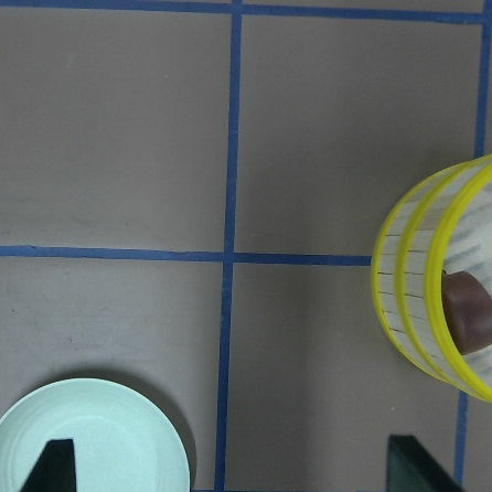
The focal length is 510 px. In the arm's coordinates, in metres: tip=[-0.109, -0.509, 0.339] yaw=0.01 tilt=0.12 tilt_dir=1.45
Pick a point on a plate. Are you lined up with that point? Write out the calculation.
Plate: at (132, 469)
Where the gripper would land: (198, 326)
Offset right in the picture ≈ -0.068 m
Offset up in the picture ≈ -0.141 m
Picture right, in the arm's axes = (cos(yaw), sin(yaw)) = (cos(0.01), sin(0.01)) = (1.000, 0.010)
Picture up, in the arm's axes = (-sin(yaw), cos(yaw)) = (-0.010, 1.000)
Move = offset right × picture right + offset up × picture up = -0.068 × (1.000, 0.010) + (-0.141) × (-0.010, 1.000) = (-0.067, -0.142) m
Target = tip + move = (-0.109, -0.509) + (-0.067, -0.142) = (-0.176, -0.651) m
Length of the move = √((-0.067)² + (-0.142)²) = 0.157 m
Lined up (within 0.02 m)? 0.157 ≥ 0.02, so no
